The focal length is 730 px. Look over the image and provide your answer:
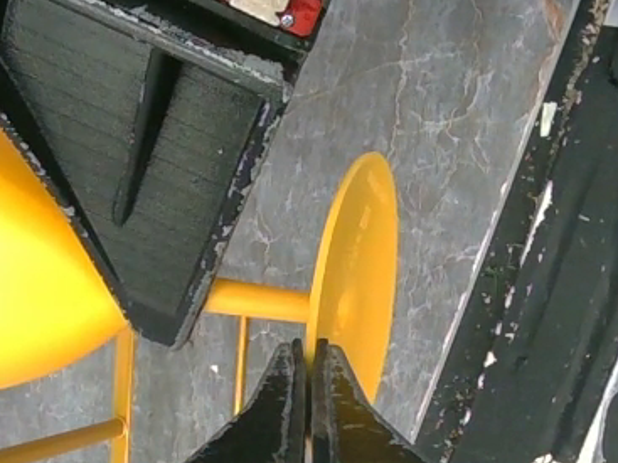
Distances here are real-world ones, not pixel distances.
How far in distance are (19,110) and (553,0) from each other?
29.2 centimetres

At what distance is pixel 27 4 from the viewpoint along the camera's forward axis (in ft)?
0.47

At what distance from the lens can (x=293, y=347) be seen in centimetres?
14.6

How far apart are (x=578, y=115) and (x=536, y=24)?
0.166ft

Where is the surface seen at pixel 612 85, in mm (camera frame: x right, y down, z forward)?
(146, -70, 351)

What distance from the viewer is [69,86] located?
14.8cm

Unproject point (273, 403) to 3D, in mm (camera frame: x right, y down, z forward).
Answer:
(-5, 26, 110)

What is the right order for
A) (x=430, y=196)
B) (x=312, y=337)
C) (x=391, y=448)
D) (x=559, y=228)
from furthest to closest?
1. (x=430, y=196)
2. (x=559, y=228)
3. (x=312, y=337)
4. (x=391, y=448)

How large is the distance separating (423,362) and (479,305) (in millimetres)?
43

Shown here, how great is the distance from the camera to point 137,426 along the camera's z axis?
0.46 meters

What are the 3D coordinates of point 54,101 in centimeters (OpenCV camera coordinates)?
(-5.2, -2.6, 15.1)

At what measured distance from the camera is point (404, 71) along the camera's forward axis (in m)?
0.39

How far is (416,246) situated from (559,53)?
4.71 inches

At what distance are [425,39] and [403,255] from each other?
11.4 cm

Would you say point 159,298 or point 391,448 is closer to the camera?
point 391,448

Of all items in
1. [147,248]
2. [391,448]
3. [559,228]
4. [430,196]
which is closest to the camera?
[391,448]

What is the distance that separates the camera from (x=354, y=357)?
171mm

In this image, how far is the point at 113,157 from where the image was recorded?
153 mm

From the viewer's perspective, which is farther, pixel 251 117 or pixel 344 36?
pixel 344 36

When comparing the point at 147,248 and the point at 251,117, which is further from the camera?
the point at 147,248

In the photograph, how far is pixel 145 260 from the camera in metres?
0.17

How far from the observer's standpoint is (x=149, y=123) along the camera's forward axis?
14.7 cm

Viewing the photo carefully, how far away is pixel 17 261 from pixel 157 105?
0.06 metres
